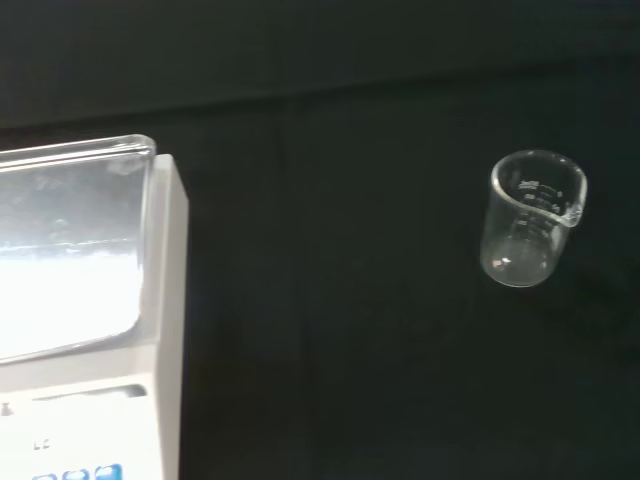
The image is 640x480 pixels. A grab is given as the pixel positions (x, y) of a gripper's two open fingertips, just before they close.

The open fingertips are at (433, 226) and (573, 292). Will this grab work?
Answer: No

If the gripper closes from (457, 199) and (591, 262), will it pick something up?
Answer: Yes

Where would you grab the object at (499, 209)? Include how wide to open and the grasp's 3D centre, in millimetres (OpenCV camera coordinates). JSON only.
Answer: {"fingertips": [[467, 197], [593, 229]], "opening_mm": 75, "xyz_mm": [127, -17, 378]}

